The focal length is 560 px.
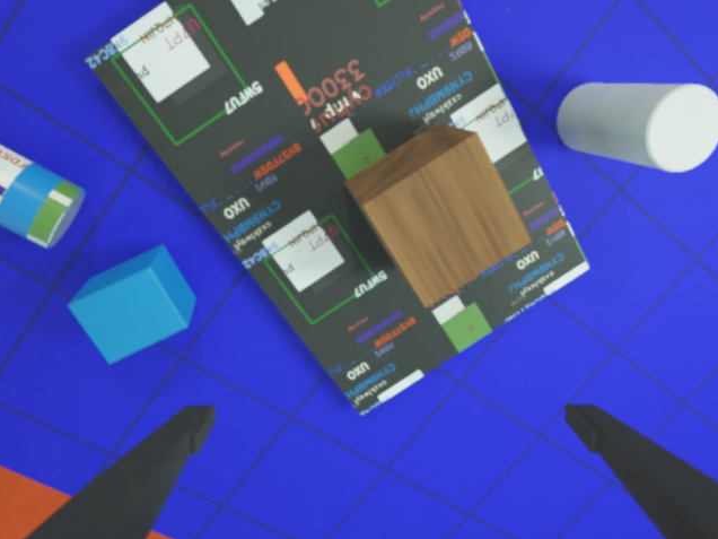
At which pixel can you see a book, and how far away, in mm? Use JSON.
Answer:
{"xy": [312, 125], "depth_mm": 217}

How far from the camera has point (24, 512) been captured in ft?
4.114

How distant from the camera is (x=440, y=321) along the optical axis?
10.00 inches

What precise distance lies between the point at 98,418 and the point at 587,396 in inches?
9.56

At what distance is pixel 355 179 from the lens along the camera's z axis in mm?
220

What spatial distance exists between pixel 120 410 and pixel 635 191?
0.259 meters

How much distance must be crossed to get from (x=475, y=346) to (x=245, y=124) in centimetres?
15.0

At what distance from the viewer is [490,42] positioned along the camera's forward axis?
0.747ft

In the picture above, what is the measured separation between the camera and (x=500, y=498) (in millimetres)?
307

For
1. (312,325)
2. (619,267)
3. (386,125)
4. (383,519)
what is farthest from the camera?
(383,519)

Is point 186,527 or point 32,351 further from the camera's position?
point 186,527

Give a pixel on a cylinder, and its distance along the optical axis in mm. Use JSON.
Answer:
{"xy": [642, 123], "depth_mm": 188}

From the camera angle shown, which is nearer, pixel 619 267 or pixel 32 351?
pixel 32 351

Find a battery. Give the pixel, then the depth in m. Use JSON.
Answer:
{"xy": [34, 199], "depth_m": 0.195}

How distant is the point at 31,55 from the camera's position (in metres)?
0.202

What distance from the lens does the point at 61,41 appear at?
0.664 feet

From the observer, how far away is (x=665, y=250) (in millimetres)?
273

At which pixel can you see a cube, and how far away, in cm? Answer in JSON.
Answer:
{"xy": [439, 210], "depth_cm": 18.9}

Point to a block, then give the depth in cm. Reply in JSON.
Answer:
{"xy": [134, 304], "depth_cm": 20.6}

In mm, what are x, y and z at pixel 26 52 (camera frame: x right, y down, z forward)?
(-121, -79, 202)

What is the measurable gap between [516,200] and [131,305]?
0.163 meters

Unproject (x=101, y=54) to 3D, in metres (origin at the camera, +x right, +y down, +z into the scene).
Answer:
(-0.091, -0.076, 0.197)
